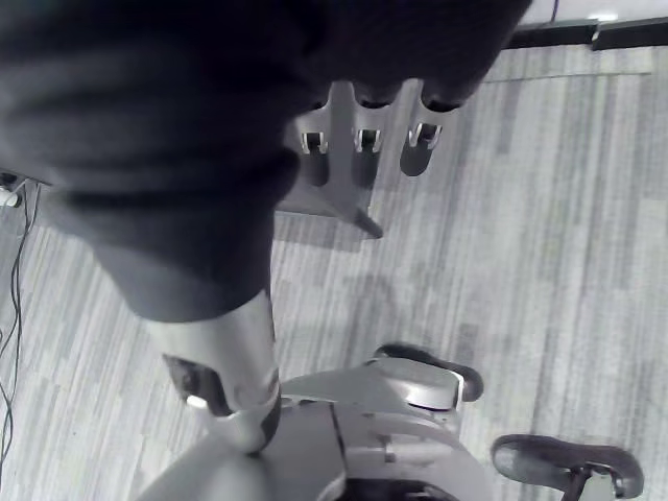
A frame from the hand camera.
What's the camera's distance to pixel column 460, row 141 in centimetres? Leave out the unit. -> 66.0
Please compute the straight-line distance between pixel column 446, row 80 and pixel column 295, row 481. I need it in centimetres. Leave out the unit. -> 15.2
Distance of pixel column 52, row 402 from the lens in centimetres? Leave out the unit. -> 102.4
